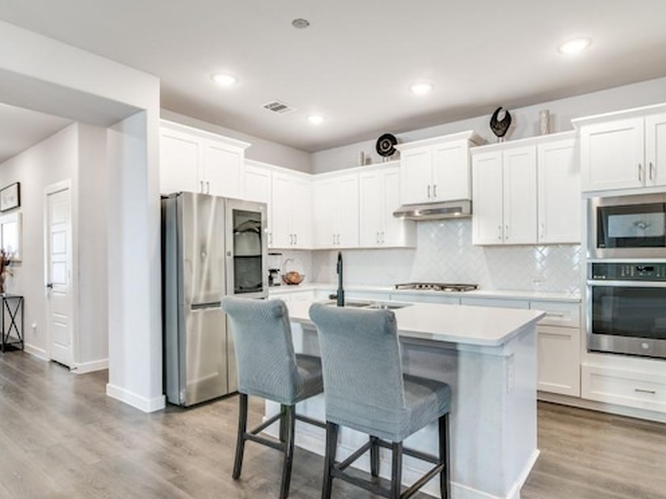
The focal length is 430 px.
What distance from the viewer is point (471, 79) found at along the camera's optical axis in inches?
144

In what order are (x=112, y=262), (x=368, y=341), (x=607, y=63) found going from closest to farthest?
(x=368, y=341) → (x=607, y=63) → (x=112, y=262)

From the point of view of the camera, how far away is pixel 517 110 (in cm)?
429

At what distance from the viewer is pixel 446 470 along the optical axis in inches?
81.4

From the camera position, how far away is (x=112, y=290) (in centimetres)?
399

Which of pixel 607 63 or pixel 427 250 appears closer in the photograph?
pixel 607 63

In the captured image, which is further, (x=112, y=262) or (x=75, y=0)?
(x=112, y=262)

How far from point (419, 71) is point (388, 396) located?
275cm

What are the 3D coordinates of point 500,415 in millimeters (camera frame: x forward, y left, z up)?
(1968, -792, -786)

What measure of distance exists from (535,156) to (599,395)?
213cm

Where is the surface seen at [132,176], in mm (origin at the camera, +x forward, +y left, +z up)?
(3749, 1730, 627)

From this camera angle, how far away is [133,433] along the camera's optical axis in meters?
3.09

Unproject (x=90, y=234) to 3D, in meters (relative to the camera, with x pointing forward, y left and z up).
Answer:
(5.02, 2.80, 0.17)

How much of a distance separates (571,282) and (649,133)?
142cm

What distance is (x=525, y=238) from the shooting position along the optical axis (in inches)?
156

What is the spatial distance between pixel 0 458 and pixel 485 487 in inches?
117

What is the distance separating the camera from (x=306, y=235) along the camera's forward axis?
18.3ft

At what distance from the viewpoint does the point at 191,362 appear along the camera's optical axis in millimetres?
3618

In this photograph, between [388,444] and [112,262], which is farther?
[112,262]

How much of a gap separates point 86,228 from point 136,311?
187cm

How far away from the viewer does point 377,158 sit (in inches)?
214

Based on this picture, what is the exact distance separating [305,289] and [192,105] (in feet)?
7.76

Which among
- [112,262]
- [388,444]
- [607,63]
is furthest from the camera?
[112,262]
